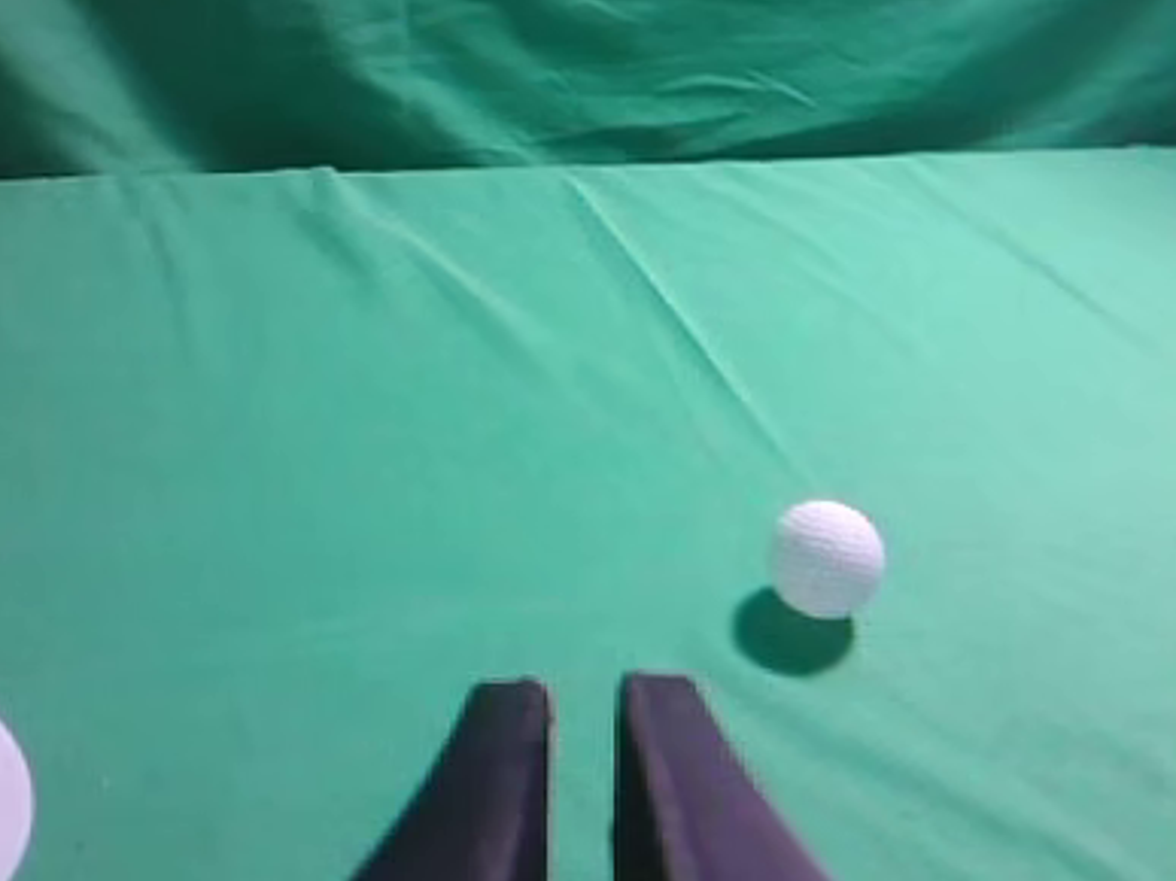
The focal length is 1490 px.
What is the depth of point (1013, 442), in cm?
62.8
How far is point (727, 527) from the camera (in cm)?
55.6
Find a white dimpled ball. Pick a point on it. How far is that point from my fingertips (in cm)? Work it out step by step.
Where the fingertips would meet: at (594, 790), depth ≈ 12.0 cm
White dimpled ball: at (825, 539), depth ≈ 49.6 cm
Ahead = object depth − fingertip depth = 49.6 − 12.0 = 37.6 cm
Right of the fingertips ≈ 8.4 cm
Down from the fingertips ≈ 1.5 cm
Straight-line distance = √(ahead² + right² + down²) = √(37.6² + 8.4² + 1.5²) = 38.6 cm
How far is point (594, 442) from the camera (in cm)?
59.2
